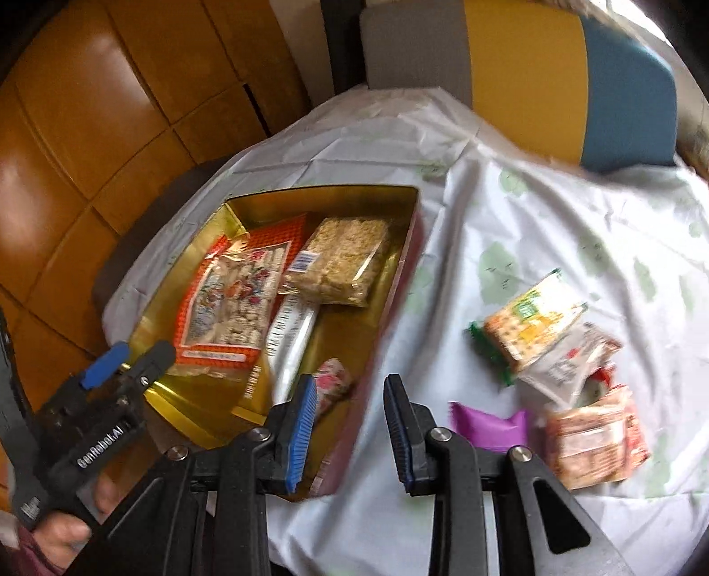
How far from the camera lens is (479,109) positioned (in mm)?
656

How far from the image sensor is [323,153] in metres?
0.445

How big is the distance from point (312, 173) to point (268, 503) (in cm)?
43.3

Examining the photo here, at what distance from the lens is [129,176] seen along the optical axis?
1.989 feet

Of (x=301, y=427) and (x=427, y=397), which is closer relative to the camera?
(x=301, y=427)

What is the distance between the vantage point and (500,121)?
2.121 feet

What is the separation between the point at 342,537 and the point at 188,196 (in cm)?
77.7

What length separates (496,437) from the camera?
0.420ft

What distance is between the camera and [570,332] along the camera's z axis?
17.1 centimetres

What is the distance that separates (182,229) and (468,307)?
51.1 cm

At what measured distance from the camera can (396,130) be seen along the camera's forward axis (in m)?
0.446

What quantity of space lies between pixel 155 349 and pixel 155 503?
127mm

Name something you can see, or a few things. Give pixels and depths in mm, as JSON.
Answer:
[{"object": "purple packet", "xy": [488, 428], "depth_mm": 133}]

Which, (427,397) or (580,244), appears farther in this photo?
(580,244)

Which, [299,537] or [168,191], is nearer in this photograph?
[299,537]

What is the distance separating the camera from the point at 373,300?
0.778 ft

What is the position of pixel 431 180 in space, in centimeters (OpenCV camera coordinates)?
(9.7, -13.7, 32.0)

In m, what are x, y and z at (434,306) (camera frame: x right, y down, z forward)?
(0.067, 0.015, 0.225)
